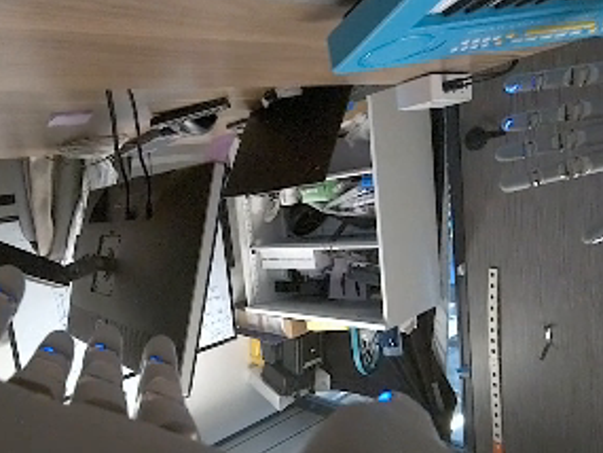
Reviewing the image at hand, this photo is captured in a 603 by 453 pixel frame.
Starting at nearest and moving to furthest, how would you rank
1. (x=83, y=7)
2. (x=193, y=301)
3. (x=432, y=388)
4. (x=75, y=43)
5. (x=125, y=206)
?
(x=83, y=7) → (x=75, y=43) → (x=193, y=301) → (x=125, y=206) → (x=432, y=388)

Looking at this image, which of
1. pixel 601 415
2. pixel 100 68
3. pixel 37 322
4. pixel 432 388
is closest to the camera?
pixel 100 68

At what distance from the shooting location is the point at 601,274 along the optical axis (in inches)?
83.94

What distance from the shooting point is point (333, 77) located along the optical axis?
0.81 meters

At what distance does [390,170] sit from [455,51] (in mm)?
1600

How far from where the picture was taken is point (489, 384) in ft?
8.34

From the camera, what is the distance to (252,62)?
0.61 meters

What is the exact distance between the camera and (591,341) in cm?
220.1

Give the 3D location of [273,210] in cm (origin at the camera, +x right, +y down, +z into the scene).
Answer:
(-17.3, -7.7, 268.2)

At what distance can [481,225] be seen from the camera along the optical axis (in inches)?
94.74

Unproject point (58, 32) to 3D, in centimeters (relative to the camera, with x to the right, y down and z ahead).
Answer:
(-20.2, -15.0, 37.4)

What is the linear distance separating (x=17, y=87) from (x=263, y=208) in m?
2.24

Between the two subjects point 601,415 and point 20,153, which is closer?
point 20,153

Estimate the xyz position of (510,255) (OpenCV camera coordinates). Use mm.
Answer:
(886, 135, 2356)

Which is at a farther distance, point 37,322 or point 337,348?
point 337,348

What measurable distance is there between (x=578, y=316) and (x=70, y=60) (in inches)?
89.39

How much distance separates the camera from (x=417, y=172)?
226.1 cm

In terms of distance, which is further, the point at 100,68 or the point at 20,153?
the point at 20,153

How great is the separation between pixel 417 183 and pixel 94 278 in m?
1.62

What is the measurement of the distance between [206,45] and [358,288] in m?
2.07

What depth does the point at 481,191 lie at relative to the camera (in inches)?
93.70

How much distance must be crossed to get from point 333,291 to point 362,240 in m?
0.36

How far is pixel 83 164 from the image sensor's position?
1433 mm
